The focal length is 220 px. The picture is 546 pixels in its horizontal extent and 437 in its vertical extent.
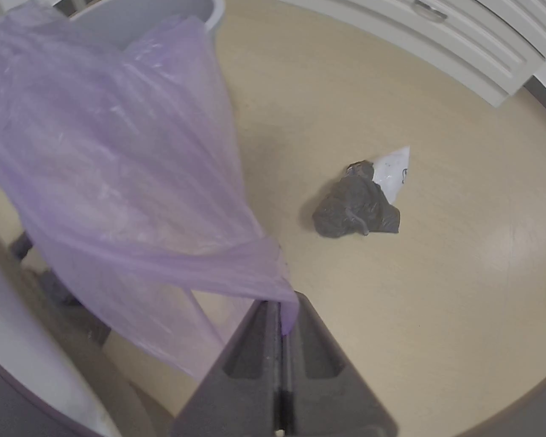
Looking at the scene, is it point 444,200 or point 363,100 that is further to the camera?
point 363,100

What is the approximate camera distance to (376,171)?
0.991 ft

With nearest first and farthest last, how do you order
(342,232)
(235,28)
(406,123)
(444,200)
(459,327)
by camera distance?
(342,232) → (459,327) → (444,200) → (406,123) → (235,28)

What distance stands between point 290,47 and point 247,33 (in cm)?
13.5

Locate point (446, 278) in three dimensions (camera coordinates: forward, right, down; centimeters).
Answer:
(33.8, 31.4, 12.2)

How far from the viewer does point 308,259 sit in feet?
1.10

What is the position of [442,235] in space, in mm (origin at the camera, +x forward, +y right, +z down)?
(359, 322, 43)

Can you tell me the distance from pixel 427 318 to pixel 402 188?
0.786 ft

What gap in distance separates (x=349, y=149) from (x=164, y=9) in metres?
0.39

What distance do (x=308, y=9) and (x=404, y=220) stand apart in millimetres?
752

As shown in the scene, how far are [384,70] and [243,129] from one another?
44.2 centimetres

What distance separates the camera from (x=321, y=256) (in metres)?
0.34

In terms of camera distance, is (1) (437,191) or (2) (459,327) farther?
(1) (437,191)

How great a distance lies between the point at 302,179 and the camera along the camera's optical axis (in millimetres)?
369

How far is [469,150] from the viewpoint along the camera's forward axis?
42.6 centimetres

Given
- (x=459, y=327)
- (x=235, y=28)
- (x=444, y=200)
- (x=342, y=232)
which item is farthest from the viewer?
(x=235, y=28)

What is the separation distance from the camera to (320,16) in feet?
1.76

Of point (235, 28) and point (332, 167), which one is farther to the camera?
point (235, 28)

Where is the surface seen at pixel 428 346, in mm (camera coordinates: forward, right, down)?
(305, 257, 228)

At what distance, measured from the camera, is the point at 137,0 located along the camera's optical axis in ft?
0.57

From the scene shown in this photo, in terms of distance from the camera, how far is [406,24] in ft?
1.44

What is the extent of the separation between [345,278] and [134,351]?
338 millimetres

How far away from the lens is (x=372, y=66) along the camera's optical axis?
0.47 m
